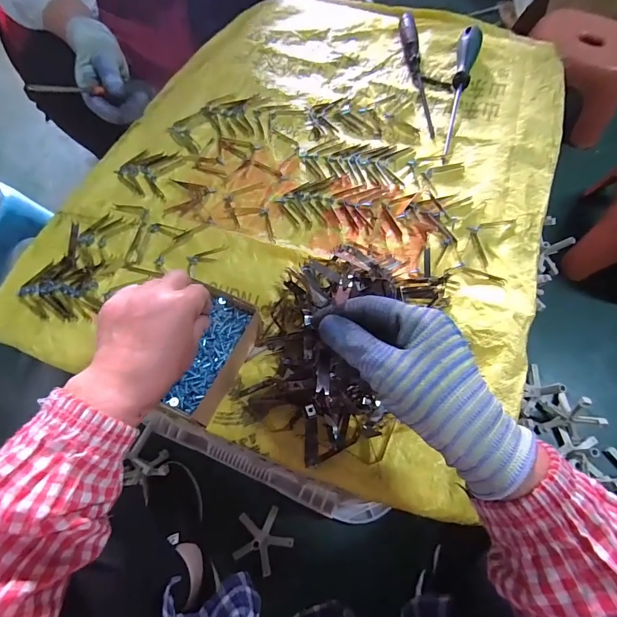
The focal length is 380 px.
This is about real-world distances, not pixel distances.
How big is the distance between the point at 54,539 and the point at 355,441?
0.245 metres

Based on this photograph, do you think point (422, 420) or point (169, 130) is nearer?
point (422, 420)

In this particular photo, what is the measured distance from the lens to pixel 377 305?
0.259m

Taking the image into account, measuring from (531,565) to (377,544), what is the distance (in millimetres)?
550

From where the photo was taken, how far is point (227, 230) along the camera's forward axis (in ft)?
1.518

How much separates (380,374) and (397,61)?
577mm

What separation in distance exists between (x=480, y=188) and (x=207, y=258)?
359 millimetres

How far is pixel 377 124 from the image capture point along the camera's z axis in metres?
0.551

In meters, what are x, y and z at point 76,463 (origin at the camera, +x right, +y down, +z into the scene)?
(-0.150, 0.100, 0.242)

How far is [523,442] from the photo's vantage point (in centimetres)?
21.8

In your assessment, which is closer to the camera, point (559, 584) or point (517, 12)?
point (559, 584)

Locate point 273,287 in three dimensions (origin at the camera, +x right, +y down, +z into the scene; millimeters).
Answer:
(-41, -25, 448)

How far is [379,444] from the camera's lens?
0.363 metres

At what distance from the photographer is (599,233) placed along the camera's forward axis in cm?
82.0

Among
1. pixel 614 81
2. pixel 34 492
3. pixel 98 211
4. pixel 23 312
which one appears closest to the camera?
pixel 34 492

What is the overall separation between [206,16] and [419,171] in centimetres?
57.4

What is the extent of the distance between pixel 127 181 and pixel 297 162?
23.4 centimetres

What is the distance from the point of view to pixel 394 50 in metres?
0.609

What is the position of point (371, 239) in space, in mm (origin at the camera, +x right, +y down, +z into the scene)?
(79, -87, 475)

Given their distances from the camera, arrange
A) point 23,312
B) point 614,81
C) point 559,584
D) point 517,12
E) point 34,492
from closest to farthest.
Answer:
point 559,584 → point 34,492 → point 23,312 → point 614,81 → point 517,12

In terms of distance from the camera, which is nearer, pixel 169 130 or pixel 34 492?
pixel 34 492

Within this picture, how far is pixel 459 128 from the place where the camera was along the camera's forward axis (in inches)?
21.18

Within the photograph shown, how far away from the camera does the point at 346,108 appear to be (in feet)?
1.817
